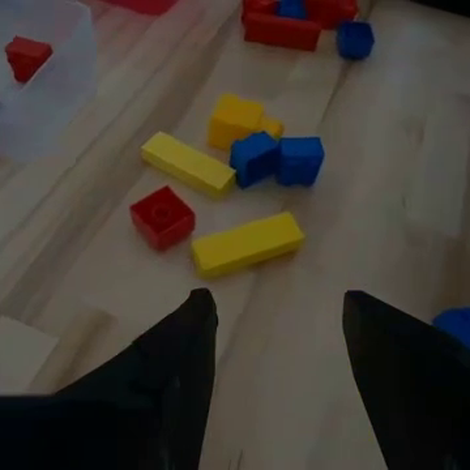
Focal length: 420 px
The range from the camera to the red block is 28 centimetres.
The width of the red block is 4 centimetres.
